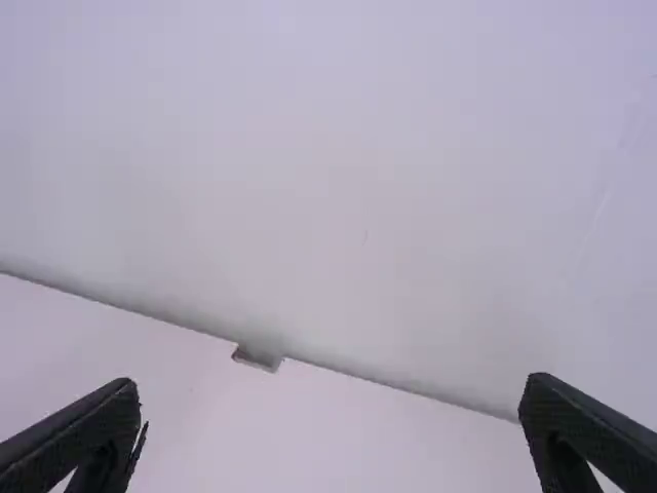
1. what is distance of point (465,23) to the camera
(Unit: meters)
0.335 m
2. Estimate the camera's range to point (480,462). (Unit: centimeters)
43.7 cm
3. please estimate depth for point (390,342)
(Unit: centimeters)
50.8 cm
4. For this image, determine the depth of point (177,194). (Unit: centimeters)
50.2 cm
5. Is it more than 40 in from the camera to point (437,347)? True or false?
false
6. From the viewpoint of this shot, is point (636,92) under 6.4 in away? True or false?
false
